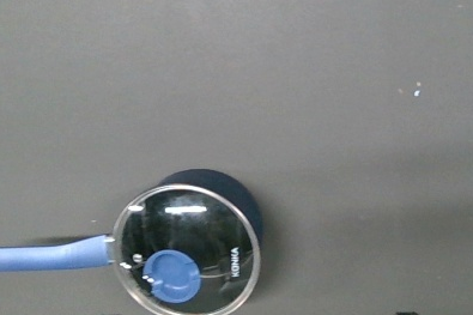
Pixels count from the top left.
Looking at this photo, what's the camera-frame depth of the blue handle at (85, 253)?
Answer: 54.6 cm
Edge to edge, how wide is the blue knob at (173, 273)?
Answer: 6.0 cm
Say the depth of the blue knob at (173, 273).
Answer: 47.6 cm
